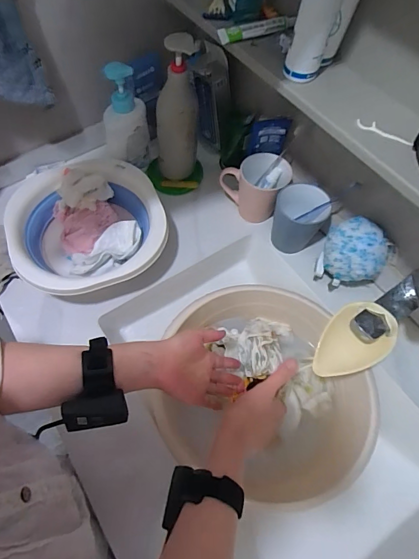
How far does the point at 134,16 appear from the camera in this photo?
63.6cm

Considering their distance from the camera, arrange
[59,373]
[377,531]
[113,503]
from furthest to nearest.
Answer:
[377,531]
[113,503]
[59,373]

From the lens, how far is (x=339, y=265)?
63.9 cm

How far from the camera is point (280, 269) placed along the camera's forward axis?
78.1 centimetres

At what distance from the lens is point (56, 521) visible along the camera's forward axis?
334mm

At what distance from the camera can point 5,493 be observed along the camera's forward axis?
0.30 metres

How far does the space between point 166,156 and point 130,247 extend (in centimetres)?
22.5

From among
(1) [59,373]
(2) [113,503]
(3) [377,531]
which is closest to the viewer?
(1) [59,373]

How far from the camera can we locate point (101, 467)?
574 mm

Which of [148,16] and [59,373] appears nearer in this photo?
[59,373]

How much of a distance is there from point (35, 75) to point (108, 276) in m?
0.36

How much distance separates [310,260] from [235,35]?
40.6 centimetres

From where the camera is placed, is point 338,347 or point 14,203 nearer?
point 338,347

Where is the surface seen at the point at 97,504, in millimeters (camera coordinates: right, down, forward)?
(-171, 341, 530)

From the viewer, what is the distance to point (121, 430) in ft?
2.02

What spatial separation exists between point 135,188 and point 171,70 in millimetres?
200

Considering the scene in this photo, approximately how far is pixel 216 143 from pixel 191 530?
727mm

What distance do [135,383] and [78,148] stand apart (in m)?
0.60

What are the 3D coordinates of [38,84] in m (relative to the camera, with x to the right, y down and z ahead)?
(-0.291, -0.328, 0.606)

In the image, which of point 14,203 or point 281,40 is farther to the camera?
point 14,203

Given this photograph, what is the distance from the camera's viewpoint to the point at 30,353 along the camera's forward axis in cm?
40.6

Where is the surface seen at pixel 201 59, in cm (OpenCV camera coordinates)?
(-2.1, -43.4, 75.5)

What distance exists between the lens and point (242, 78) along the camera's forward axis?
0.77 meters
